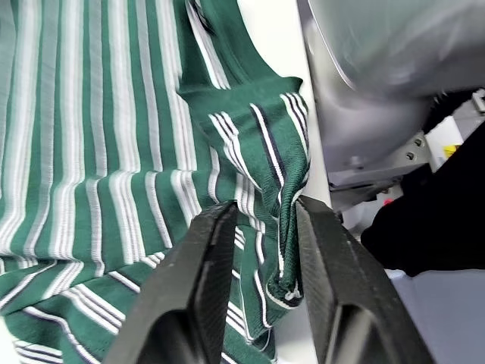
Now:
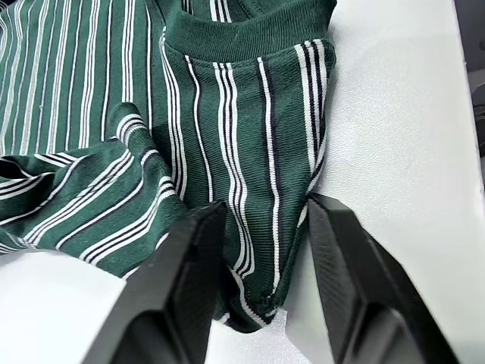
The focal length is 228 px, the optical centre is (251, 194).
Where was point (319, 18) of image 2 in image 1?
moved
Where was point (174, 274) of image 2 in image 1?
on the gripper
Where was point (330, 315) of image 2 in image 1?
on the gripper
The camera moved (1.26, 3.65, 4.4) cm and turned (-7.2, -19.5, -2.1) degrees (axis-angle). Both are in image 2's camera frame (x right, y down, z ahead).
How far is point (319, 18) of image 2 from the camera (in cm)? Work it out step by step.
Match in image 1: it moved, so can't triangulate
Depth: about 10.4 cm
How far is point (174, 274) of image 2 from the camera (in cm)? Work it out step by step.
Match in image 1: it moves with the camera, so can't triangulate
Depth: about 5.9 cm
